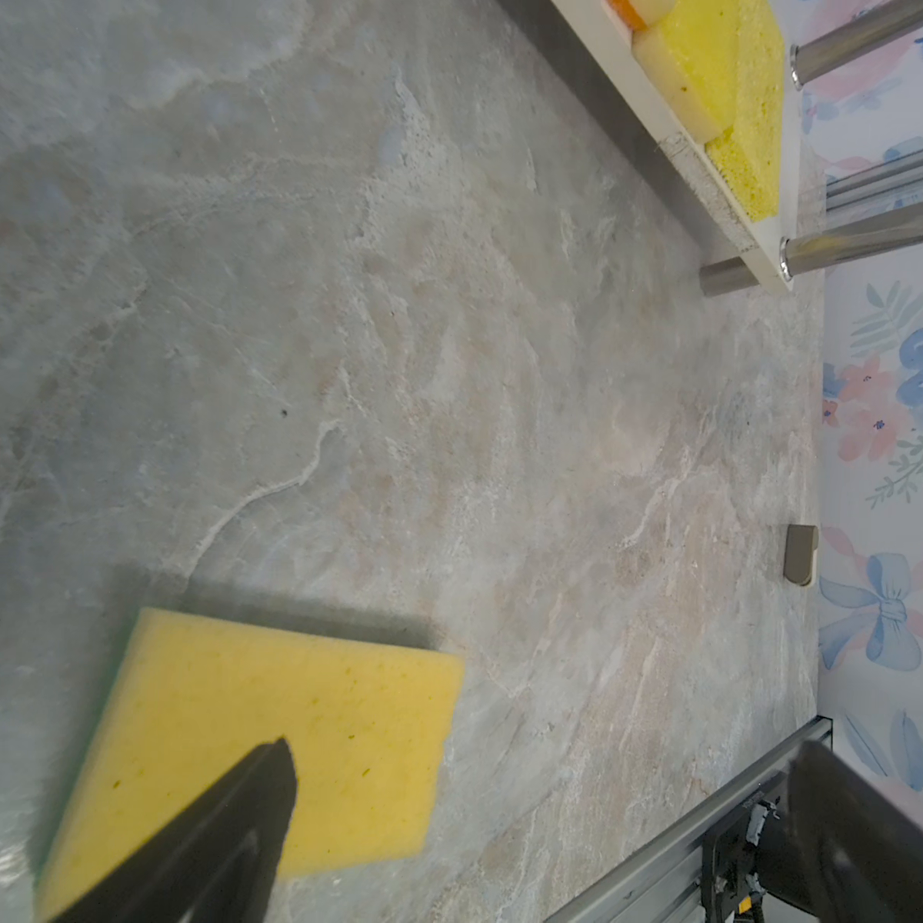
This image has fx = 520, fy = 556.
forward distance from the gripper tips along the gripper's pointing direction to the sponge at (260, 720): 4.9 cm
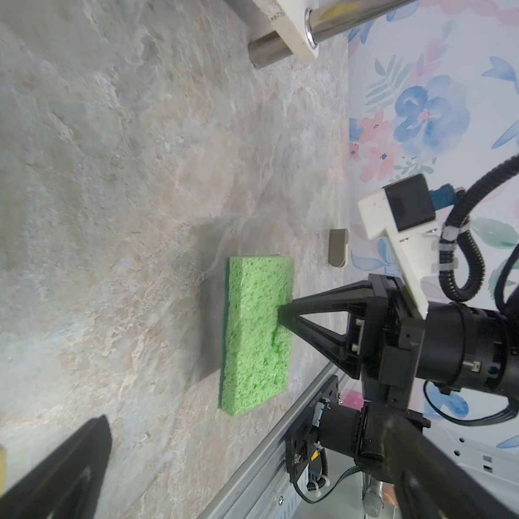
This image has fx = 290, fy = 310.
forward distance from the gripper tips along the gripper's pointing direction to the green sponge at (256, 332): 12.4 cm
